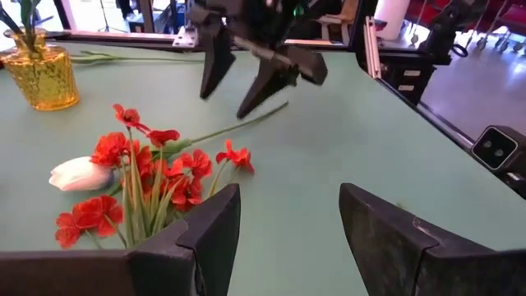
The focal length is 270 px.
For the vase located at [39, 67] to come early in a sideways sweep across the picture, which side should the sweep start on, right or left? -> Left.
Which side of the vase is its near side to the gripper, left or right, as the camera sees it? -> Right.
